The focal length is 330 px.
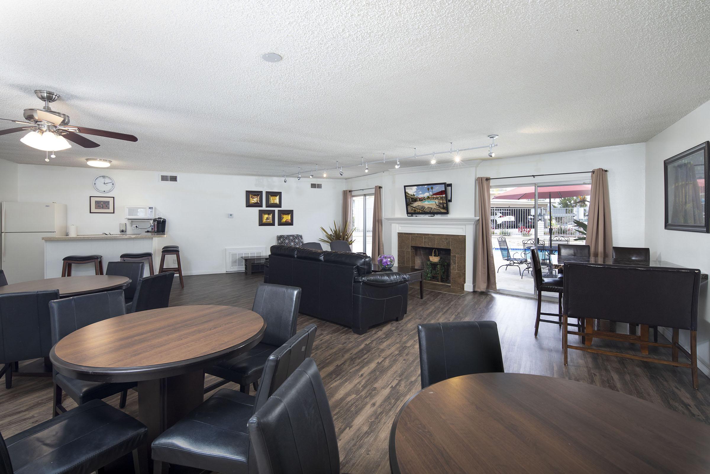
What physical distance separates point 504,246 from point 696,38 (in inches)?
235

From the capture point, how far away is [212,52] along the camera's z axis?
2309mm

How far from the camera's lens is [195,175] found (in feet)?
26.9

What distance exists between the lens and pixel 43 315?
2.54m

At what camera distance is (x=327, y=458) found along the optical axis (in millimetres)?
1065

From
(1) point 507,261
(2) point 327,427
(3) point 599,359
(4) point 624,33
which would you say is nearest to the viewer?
(2) point 327,427

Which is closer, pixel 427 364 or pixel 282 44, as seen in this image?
pixel 427 364

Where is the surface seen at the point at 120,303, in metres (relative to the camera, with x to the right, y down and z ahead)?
(-1.78, 0.51, 2.49)

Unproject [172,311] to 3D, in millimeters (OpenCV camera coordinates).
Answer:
(-1320, 541, 2381)

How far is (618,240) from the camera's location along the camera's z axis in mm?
5117

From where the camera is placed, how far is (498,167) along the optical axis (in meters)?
6.29

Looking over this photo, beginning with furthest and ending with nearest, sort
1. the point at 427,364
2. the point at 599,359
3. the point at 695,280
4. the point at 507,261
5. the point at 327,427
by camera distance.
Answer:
1. the point at 507,261
2. the point at 599,359
3. the point at 695,280
4. the point at 427,364
5. the point at 327,427

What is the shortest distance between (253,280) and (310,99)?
209 inches

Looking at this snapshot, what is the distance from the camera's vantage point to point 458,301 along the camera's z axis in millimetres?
5688

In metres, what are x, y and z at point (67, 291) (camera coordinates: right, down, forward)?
(-2.69, 0.51, 3.06)

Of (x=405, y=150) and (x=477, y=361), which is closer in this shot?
(x=477, y=361)

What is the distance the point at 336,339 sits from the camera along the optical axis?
12.8 ft

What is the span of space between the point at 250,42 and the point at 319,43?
455 millimetres

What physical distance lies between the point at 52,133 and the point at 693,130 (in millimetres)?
6245

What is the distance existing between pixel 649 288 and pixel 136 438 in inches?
151

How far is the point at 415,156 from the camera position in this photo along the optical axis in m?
6.03

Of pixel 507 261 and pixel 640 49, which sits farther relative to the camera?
pixel 507 261

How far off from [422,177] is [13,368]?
6.71 m
